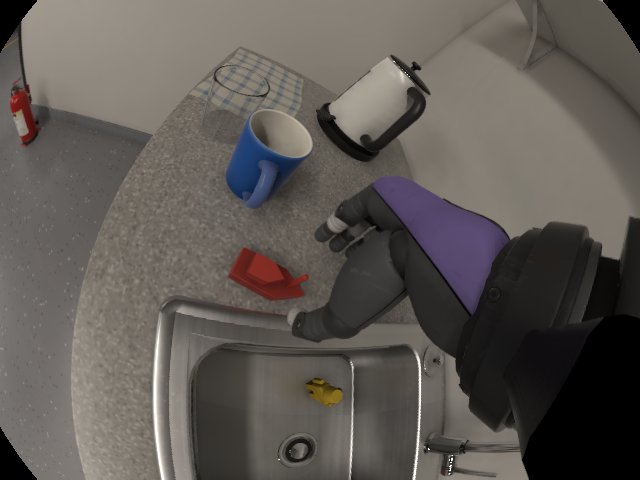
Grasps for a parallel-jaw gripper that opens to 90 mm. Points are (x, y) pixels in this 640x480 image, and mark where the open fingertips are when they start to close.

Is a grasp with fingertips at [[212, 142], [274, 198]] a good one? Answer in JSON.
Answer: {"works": false, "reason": "slips"}

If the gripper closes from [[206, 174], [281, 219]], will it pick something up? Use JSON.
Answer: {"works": false, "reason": "off_balance"}

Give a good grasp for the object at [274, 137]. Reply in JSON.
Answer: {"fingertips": [[236, 130], [293, 180]]}

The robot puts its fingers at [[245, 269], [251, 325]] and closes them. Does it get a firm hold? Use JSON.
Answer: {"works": false, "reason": "finger_hits_object"}

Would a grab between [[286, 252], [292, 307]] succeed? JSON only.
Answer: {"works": true}

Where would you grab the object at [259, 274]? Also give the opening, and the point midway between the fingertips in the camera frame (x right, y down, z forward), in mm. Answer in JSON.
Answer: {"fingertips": [[238, 290], [304, 271]], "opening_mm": 79, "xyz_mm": [-47, 41, 222]}

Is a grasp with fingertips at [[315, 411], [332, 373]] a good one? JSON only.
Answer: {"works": true}

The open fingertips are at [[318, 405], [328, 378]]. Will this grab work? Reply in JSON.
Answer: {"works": true}

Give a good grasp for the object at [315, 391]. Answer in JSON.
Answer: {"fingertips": [[318, 406], [328, 375]]}

